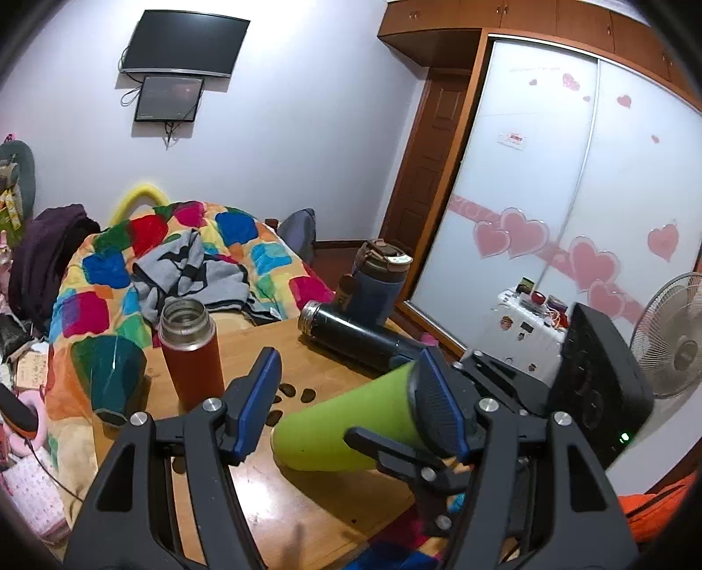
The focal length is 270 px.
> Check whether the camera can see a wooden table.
Yep
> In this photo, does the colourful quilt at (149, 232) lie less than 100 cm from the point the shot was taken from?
Yep
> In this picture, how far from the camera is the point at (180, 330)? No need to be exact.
~20 cm
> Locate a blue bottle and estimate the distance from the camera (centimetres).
(377, 280), 39 cm
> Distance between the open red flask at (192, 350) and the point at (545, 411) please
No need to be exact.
~29 cm
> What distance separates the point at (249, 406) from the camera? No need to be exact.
~7 cm
